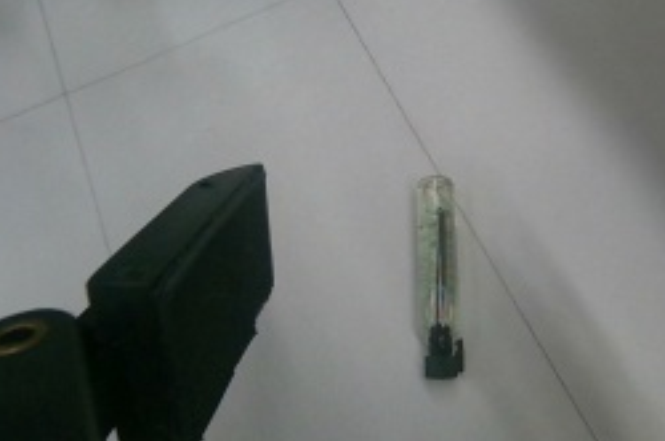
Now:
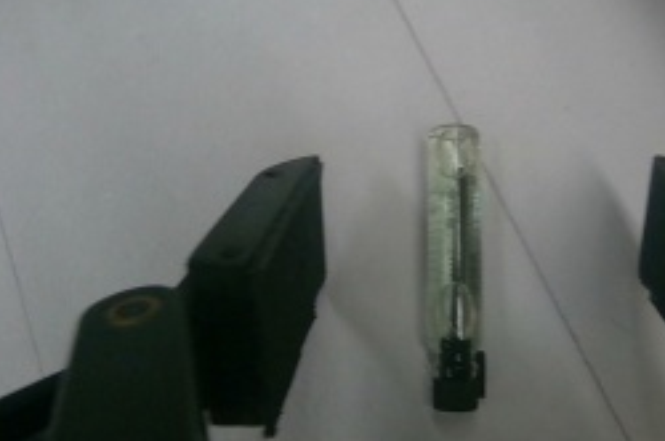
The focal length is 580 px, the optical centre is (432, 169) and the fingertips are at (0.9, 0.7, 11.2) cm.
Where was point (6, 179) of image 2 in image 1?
[116, 232]
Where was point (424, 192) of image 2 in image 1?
[415, 227]
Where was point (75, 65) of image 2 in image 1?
[164, 150]
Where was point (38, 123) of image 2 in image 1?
[138, 192]
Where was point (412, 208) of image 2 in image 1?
[407, 239]
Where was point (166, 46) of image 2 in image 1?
[228, 134]
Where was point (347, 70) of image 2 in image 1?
[357, 144]
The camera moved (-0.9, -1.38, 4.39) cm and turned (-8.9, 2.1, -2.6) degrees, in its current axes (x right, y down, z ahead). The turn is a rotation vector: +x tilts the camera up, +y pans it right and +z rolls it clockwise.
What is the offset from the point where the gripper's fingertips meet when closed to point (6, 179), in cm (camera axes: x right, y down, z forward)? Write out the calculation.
Same point in image 1: (116, 232)
Lens distortion: small
Corrected for the turn = (116, 232) rotated by (8.9, -2.1, 2.6) degrees = (88, 127)
Disparity in x = 88 − 6 = 82 px
Pixels from centre = 88 − 432 = -344 px
Depth = (focal length × move right − pixels from centre × move ahead) / disparity = (580 × (-0.9) − (-344) × 4.39) / 82 = (-522 − (-1510.16)) / 82 = 988.16 / 82 = 12.1 cm
Right of the camera = (x − centre x) × depth / focal length = (6 − 432) × 12.1 / 580 = -8.9 cm
Down from the camera = (y − centre y) × depth / focal length = (179 − 169) × 12.1 / 580 = 0.2 cm
Offset = (right, down, depth) − fingertips = (-8.9, 0.2, 12.1) − (0.9, 0.7, 11.2) = (-9.8, -0.5, 0.9) cm
Between the fingers? no
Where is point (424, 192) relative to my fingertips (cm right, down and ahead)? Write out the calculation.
Same point in image 1: (415, 227)
Lens distortion: small
Corrected for the turn = (415, 227) rotated by (8.9, -2.1, 2.6) degrees = (393, 135)
Disparity in y = 135 − 192 = -57 px
Pixels from centre = 135 − 169 = -34 px
Depth = (focal length × move down − pixels from centre × move ahead) / disparity = (580 × (-1.38) − (-34) × 4.39) / (-57) = (-800.4 − (-149.26)) / (-57) = -651.14 / (-57) = 11.4 cm
Right of the camera = (x − centre x) × depth / focal length = (424 − 432) × 11.4 / 580 = -0.2 cm
Down from the camera = (y − centre y) × depth / focal length = (192 − 169) × 11.4 / 580 = 0.5 cm
Offset = (right, down, depth) − fingertips = (-0.2, 0.5, 11.4) − (0.9, 0.7, 11.2) = (-1.1, -0.2, 0.2) cm
Between the fingers? yes
